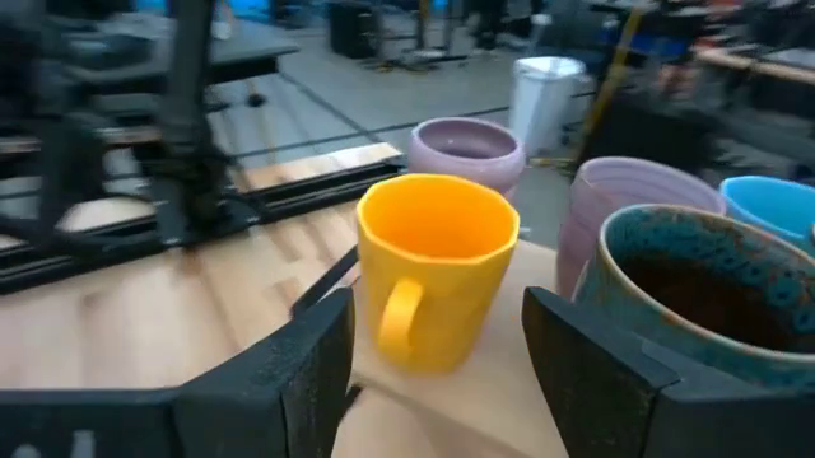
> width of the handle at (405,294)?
1.4 centimetres
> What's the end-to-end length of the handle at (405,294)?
3.6 centimetres
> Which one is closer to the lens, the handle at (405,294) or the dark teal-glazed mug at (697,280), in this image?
The handle
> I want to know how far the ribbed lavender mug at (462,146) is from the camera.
31.0 centimetres
